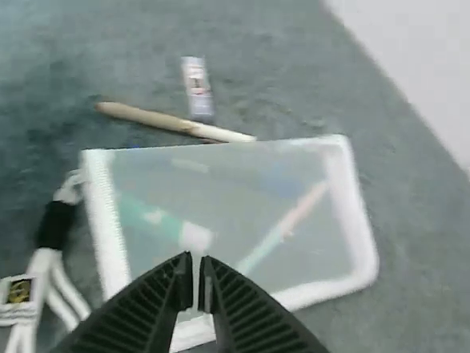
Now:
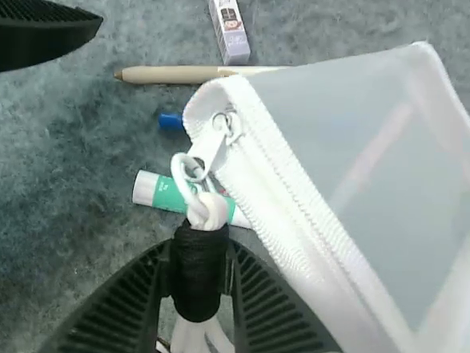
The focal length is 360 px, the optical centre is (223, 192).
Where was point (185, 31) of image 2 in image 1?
[159, 87]
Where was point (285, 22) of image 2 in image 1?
[239, 100]
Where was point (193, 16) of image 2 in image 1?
[168, 78]
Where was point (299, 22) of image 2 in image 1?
[250, 102]
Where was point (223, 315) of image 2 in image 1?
hidden
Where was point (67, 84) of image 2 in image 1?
[50, 104]
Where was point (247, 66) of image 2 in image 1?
[206, 124]
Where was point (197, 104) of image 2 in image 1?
moved
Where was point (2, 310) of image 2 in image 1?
out of view
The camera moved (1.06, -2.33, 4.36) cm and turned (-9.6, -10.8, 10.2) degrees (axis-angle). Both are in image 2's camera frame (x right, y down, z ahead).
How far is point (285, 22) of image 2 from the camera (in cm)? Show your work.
In image 1: (239, 100)
Lens distortion: small
Corrected for the turn = (239, 100) rotated by (9.6, 10.8, -10.2) degrees = (287, 21)
Disparity in x = 287 − 285 = 2 px, too small to triangulate
Depth by eye ≈ 28.2 cm
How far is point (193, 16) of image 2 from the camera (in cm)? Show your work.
In image 1: (168, 78)
Lens distortion: small
Corrected for the turn = (168, 78) rotated by (9.6, 10.8, -10.2) degrees = (209, 16)
Disparity in x = 209 − 193 = 16 px
Pixels from centre = 209 − 223 = -14 px
Depth = (focal length × move right − pixels from centre × move ahead) / disparity = (360 × 1.06 − (-14) × 4.36) / 16 = (381.6 − (-61.04)) / 16 = 442.64 / 16 = 27.7 cm
